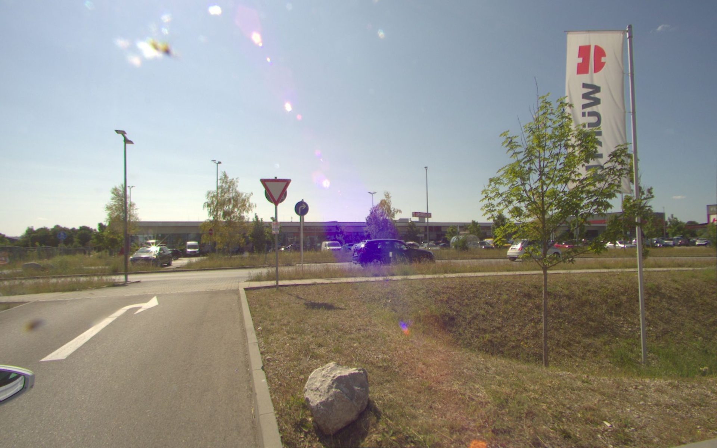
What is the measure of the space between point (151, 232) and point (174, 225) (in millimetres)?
6309

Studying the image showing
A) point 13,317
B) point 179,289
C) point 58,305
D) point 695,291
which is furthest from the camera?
point 695,291

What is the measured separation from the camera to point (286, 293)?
9.34 m

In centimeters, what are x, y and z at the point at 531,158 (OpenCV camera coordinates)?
(340, -137, 719)

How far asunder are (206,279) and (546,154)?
1356 centimetres

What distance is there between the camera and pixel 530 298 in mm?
10507

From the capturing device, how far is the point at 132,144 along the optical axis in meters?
21.0

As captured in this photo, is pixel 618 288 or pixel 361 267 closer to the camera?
pixel 618 288

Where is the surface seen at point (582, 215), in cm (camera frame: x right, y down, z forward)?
(416, -28, 682)

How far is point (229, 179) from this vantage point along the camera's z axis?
35.2 meters

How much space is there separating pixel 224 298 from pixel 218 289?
1.61 meters

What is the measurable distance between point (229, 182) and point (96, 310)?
29.4 meters

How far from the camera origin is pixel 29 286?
11.6 m

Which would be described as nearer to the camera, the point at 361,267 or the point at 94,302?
the point at 94,302

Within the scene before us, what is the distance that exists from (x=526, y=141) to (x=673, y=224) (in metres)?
85.9

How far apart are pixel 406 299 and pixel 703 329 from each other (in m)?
8.43

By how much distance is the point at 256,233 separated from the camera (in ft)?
129

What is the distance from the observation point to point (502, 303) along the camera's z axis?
1011 centimetres

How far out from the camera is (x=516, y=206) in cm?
778

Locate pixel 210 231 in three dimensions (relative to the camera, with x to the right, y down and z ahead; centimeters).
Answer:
(-1304, 7, 3218)

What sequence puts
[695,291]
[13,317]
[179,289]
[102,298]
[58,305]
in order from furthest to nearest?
[695,291] > [179,289] > [102,298] > [58,305] > [13,317]

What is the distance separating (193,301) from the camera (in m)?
8.22

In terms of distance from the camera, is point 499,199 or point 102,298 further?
point 102,298
